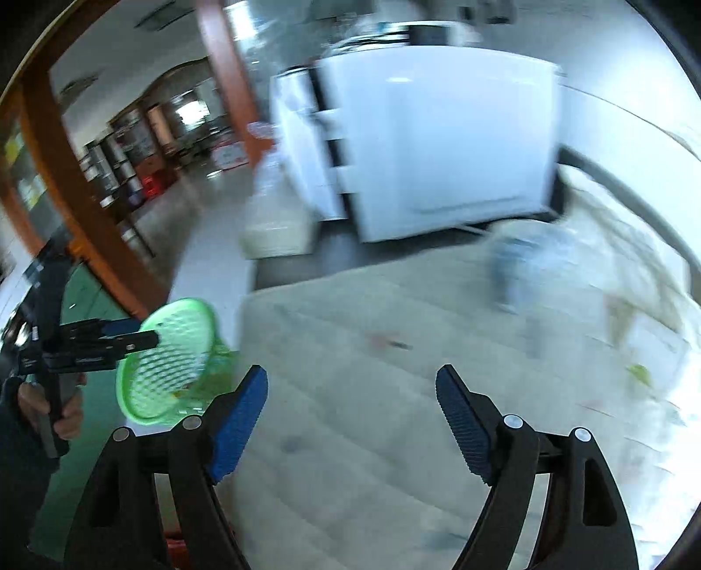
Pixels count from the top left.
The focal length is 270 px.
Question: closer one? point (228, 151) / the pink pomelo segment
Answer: not in view

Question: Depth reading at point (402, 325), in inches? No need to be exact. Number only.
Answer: 10

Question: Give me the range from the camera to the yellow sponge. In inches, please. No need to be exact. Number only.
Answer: not in view

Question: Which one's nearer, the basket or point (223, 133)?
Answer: basket

